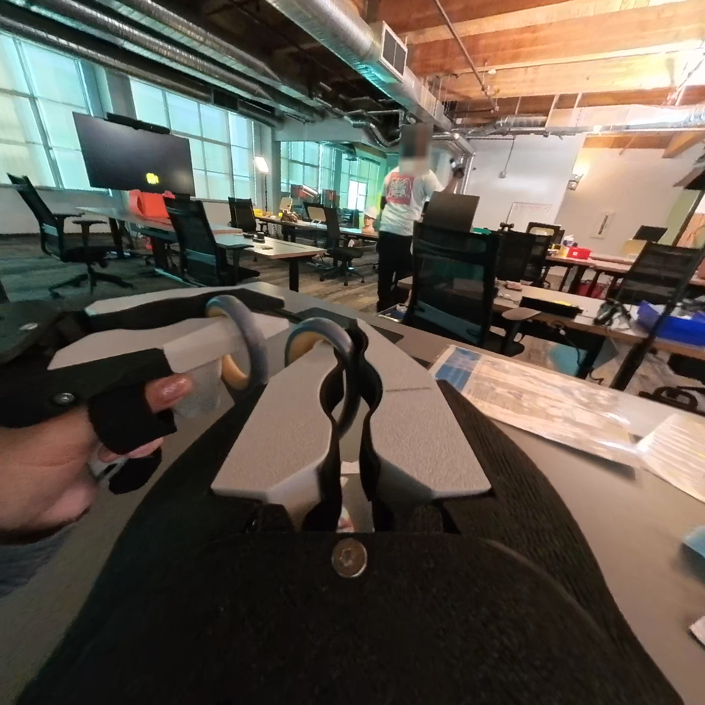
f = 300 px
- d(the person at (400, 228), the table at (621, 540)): 2.37 m
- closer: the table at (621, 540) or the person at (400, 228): the table
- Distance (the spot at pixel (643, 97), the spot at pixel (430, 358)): 7.41 m
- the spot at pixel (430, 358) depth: 0.56 m
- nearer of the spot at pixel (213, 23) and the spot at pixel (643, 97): the spot at pixel (213, 23)
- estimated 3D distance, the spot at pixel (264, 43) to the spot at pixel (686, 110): 6.50 m
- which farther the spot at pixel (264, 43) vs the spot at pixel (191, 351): the spot at pixel (264, 43)
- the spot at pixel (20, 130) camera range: 4.70 m
